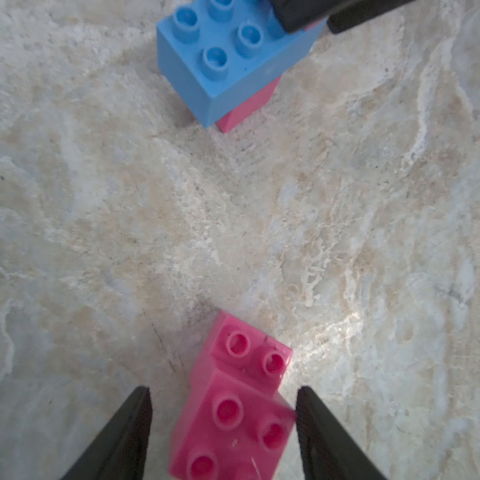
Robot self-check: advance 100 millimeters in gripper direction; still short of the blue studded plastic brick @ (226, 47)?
no
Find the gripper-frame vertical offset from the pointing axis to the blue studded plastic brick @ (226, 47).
up by 103 millimeters
